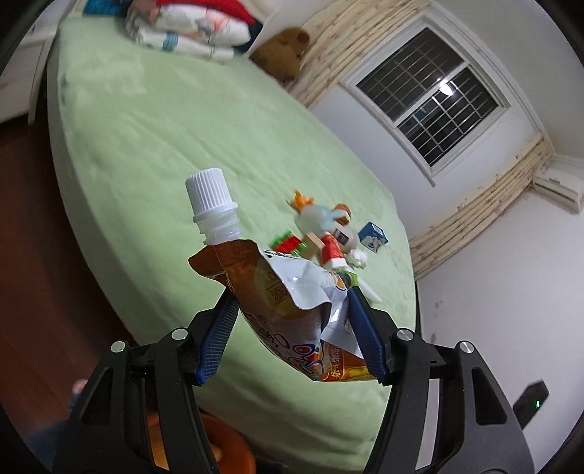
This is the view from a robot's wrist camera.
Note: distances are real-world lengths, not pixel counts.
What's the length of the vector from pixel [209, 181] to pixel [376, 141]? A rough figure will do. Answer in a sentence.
The distance of pixel [209, 181] from pixel [376, 141] is about 2457 millimeters.
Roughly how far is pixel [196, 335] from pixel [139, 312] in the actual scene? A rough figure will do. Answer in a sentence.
The real-world distance between pixel [196, 335] and pixel [139, 312] is approximately 147 millimeters.
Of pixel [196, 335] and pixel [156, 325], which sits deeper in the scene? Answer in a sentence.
Seen from the camera, of pixel [196, 335] and pixel [156, 325] the further one is pixel [156, 325].
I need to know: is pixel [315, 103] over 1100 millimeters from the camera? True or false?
True.
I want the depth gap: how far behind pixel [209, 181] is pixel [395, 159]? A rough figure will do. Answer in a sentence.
The distance from the camera to pixel [395, 159] minus the distance to pixel [209, 181] comes out to 2044 millimeters.
